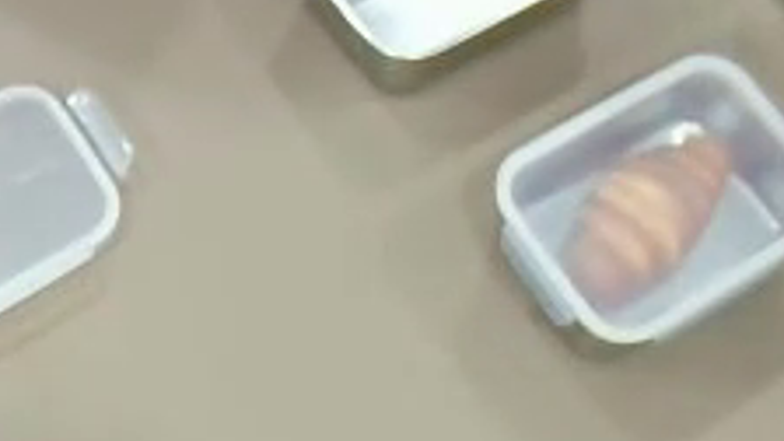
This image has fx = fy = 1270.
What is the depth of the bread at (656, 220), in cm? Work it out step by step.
True span ≈ 6.5 cm
Edge pixels: (610, 174), (687, 251)
Span in the image = √((687 - 610)² + (251 - 174)²) = 109 px
Distance from the camera = focal length · true span / span in the image = 1270 · 6.5 / 109 = 75.7 cm
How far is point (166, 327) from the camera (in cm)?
74.3
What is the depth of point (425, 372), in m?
0.730
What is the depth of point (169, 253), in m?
0.760
